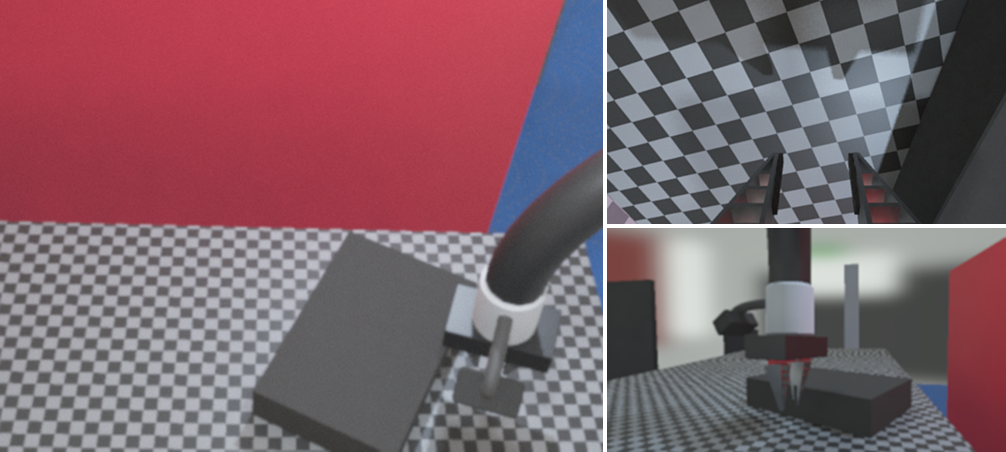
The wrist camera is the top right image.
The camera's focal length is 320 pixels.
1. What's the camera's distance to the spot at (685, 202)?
Approximately 20.5 cm.
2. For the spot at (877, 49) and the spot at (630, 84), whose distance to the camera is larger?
The spot at (630, 84).
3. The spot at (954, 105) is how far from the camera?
I'd say 12.0 cm.
